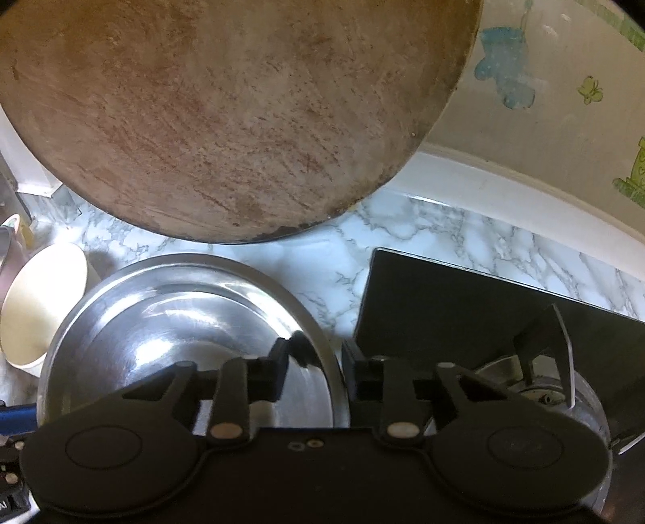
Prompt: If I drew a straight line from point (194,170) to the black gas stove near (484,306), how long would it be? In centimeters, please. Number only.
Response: 24.9

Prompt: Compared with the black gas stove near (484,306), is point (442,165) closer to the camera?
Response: nope

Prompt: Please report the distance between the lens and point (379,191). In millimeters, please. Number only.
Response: 305

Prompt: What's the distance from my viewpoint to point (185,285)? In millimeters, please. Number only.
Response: 171

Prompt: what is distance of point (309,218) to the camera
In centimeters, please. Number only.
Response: 20.9

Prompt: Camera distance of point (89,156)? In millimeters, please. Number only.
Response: 185

